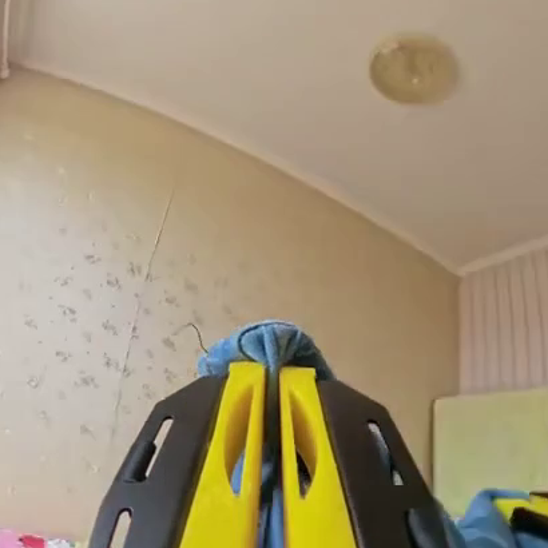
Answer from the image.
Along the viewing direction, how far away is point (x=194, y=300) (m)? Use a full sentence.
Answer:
The distance between the lens and point (x=194, y=300) is 3.07 meters.
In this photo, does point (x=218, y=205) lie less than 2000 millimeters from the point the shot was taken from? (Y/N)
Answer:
N
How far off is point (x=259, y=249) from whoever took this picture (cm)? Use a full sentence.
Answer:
The estimated depth of point (x=259, y=249) from the camera is 356 centimeters.
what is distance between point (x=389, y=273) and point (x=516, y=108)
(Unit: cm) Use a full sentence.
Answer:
The actual distance between point (x=389, y=273) and point (x=516, y=108) is close to 229 centimeters.
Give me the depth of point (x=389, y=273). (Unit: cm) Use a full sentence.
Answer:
Point (x=389, y=273) lies at roughly 437 centimeters from the camera.
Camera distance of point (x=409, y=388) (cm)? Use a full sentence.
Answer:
The range from the camera to point (x=409, y=388) is 396 centimeters.
